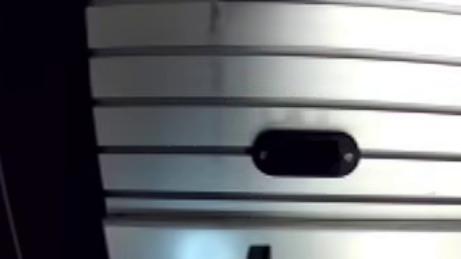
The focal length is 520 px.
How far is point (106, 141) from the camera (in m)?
0.494
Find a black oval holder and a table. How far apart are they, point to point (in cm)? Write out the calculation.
Black oval holder: at (305, 152), depth ≈ 49.7 cm
Table: at (439, 69), depth ≈ 47.8 cm
Offset in the image plane ≈ 15.1 cm
Depth offset = 49.7 - 47.8 = 1.9 cm
Distance = √(offset in the image plane² + depth offset²) = √(15.1² + 1.9²) = 15.2 cm
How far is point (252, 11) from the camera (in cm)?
44.6
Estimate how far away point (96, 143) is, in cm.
49.8
